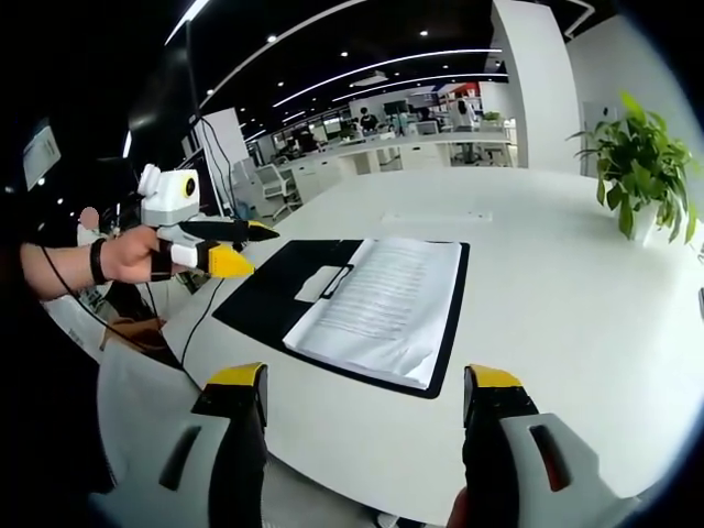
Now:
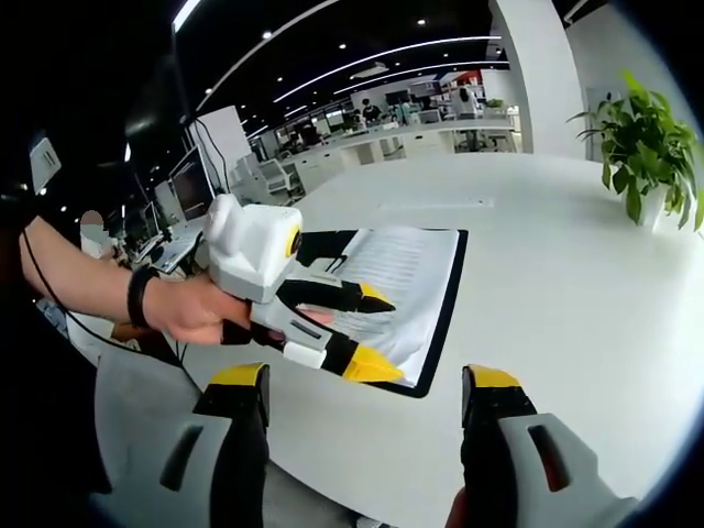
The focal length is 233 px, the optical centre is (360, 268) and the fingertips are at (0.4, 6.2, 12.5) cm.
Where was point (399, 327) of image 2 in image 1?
[410, 333]
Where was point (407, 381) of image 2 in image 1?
[419, 383]
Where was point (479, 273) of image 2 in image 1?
[480, 283]
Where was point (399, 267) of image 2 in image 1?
[406, 278]
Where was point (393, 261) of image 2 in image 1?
[400, 271]
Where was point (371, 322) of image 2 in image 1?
[383, 329]
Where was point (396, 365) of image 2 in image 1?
[409, 369]
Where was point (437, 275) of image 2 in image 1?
[442, 285]
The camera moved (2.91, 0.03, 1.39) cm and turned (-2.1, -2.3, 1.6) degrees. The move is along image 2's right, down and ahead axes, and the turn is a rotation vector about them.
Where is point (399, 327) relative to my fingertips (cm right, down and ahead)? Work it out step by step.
Match in image 1: (410, 333)
Lens distortion: small
With the camera's turn undone = (410, 333) rotated by (2.1, 2.3, -1.6) degrees = (421, 323)
Shift in x = 421 − 399 = 22 px
Pixels from centre = 421 − 360 = 61 px
Depth = (focal length × move right − pixels from centre × move ahead) / shift = (233 × 2.91 − 61 × 1.39) / 22 = (678.03 − 84.79) / 22 = 593.24 / 22 = 27.0 cm
Right of the camera ≈ 4.7 cm
Down from the camera ≈ 7.0 cm
Offset = (right, down, depth) − fingertips = (4.7, 7.0, 27.0) − (0.4, 6.2, 12.5) = (4.3, 0.8, 14.5) cm
Would the fingertips close on that exact spot? no
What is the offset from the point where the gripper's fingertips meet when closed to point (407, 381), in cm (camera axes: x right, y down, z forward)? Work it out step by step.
Match in image 1: (419, 383)
Lens distortion: too large to triangulate
Depth ≈ 21.3 cm
Right of the camera ≈ 4.7 cm
Down from the camera ≈ 11.4 cm
Offset = (right, down, depth) − fingertips = (4.7, 11.4, 21.3) − (0.4, 6.2, 12.5) = (4.3, 5.2, 8.8) cm
Would the fingertips close on that exact spot? no
